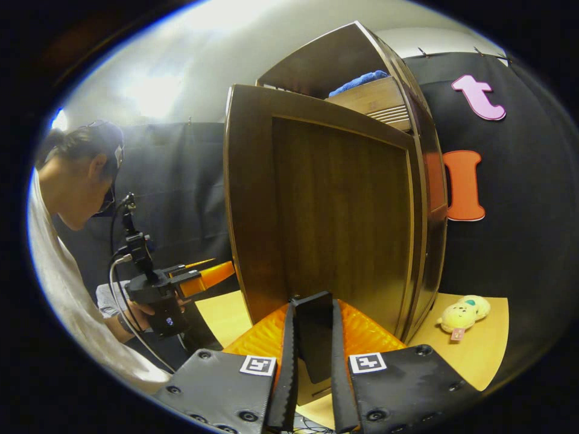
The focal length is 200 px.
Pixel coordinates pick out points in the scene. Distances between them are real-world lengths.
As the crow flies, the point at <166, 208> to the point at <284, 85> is 51 in.
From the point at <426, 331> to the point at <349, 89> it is 36 in.
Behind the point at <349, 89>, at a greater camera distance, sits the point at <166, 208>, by 37 in.
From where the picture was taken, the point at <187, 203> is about 57 in away.
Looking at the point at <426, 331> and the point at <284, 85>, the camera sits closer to the point at <426, 331>.
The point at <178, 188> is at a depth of 55 in.
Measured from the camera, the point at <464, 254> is 23 in away.
